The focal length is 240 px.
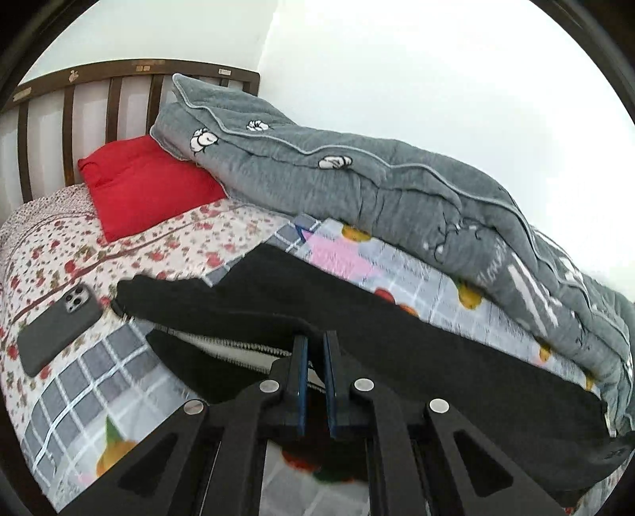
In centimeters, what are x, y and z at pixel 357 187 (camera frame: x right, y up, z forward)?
(8.5, 17.3, 45.1)

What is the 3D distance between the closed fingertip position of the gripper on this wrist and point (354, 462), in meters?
0.13

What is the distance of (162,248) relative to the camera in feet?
1.05

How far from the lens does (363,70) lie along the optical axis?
543mm

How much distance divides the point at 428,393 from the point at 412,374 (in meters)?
0.03

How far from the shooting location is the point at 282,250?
358mm

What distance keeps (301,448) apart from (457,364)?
0.751ft

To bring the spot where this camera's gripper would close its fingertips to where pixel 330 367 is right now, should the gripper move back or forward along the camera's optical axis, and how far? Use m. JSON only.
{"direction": "back", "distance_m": 0.038}

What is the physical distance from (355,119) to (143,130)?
0.63 meters

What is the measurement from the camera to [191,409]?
0.204 ft

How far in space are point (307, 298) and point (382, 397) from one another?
0.23 metres

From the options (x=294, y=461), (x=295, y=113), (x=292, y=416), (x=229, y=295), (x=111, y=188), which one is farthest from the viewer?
(x=295, y=113)

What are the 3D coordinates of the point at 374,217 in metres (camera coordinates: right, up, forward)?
(0.119, 0.113, 0.460)

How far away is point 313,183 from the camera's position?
0.45 m

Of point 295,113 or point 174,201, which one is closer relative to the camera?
point 174,201

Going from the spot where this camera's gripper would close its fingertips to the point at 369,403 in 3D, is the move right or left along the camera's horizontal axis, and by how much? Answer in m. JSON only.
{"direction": "right", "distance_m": 0.018}

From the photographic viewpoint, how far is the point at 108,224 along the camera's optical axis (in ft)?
0.98

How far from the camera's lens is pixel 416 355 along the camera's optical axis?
271 millimetres

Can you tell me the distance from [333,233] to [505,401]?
15.40 inches

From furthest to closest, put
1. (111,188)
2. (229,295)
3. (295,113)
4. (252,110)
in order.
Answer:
(295,113), (252,110), (111,188), (229,295)

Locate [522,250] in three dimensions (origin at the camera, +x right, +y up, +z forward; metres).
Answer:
(0.390, 0.046, 0.329)

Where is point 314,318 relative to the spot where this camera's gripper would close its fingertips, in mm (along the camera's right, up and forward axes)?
(1, -15, 149)

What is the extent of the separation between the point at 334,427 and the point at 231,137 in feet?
1.76

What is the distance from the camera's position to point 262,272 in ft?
1.02

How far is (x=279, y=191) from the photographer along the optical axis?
0.45 metres

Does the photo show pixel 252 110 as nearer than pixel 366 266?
No

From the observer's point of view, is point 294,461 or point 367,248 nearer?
point 294,461
